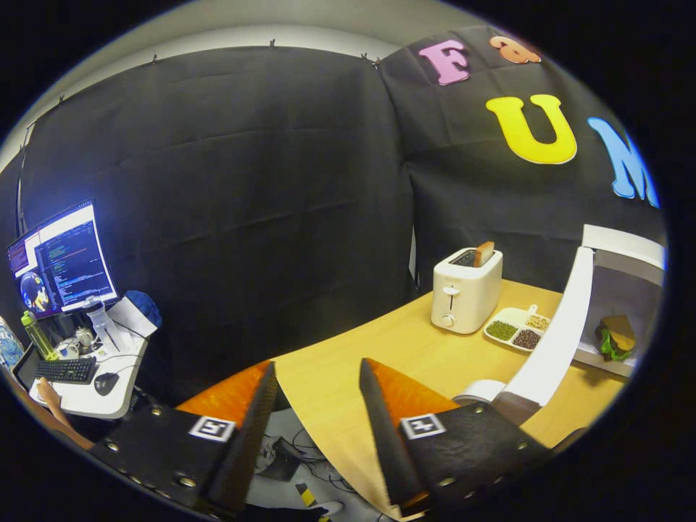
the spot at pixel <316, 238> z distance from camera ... 852 millimetres
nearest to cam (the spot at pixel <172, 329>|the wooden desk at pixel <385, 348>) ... the wooden desk at pixel <385, 348>
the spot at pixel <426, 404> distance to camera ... 81 millimetres
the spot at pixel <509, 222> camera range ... 700 millimetres
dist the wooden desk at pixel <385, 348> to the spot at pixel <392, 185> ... 764 millimetres
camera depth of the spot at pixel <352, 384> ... 388 millimetres
